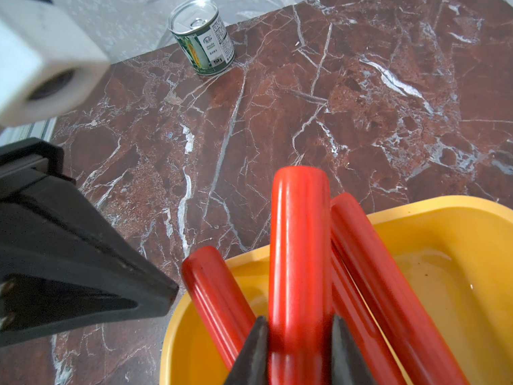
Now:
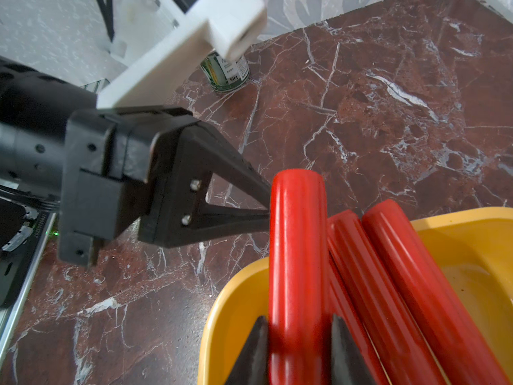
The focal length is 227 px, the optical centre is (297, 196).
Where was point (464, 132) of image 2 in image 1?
[459, 126]
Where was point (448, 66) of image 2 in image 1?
[445, 53]
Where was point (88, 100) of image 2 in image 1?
moved
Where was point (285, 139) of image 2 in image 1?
[273, 130]
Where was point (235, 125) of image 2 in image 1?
[220, 113]
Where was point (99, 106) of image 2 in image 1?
moved
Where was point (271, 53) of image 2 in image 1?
[259, 33]
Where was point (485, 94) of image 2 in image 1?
[482, 85]
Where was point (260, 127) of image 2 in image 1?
[247, 116]
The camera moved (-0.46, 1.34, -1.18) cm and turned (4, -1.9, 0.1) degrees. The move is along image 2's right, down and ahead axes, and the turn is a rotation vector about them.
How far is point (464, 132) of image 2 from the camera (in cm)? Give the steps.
Match in image 1: (459, 126)
Lens distortion: small, but non-square pixels can throw off triangulation
Estimated depth: about 26.0 cm
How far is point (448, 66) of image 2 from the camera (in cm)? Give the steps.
Match in image 1: (445, 53)
Lens distortion: small, but non-square pixels can throw off triangulation
Estimated depth: about 31.0 cm
